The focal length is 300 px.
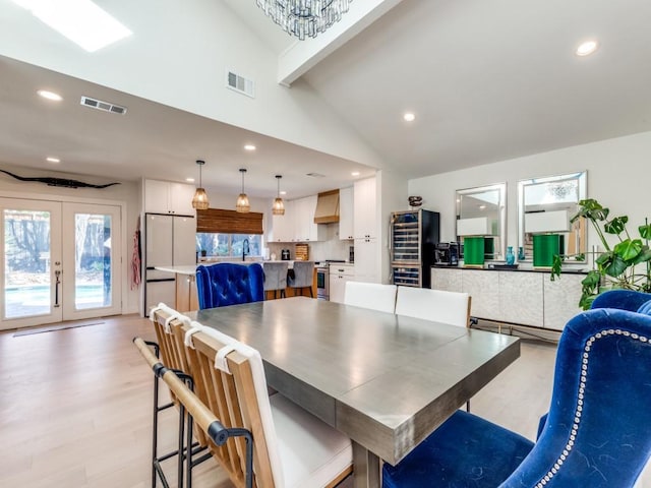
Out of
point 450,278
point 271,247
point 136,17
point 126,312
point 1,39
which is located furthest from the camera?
point 271,247

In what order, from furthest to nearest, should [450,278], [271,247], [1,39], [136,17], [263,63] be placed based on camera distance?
[271,247] > [450,278] > [263,63] > [136,17] > [1,39]

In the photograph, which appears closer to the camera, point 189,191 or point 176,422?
point 176,422

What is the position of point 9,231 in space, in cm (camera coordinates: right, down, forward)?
(-472, -19, 452)

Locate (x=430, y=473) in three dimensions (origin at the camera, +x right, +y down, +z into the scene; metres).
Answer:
(0.33, 0.71, 0.94)

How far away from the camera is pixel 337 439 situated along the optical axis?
3.56 ft

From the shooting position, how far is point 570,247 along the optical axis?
3756 millimetres

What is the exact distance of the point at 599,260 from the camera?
2811 mm

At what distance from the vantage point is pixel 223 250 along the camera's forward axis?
680 cm

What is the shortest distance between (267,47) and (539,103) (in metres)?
3.01

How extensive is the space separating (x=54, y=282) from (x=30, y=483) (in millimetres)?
4342

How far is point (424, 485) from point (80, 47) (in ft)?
11.1

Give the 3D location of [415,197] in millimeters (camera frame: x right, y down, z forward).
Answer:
(1504, -773, 5051)

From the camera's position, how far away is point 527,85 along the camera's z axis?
3062mm

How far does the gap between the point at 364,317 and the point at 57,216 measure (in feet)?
18.1

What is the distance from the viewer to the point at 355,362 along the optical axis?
3.78 feet

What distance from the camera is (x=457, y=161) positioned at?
14.9 feet

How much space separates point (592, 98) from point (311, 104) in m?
2.98

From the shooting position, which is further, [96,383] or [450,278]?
[450,278]

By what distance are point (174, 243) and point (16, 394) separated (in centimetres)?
323

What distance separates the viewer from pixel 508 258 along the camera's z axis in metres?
4.10

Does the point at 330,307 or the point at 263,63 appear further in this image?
the point at 263,63

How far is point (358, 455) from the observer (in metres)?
0.98
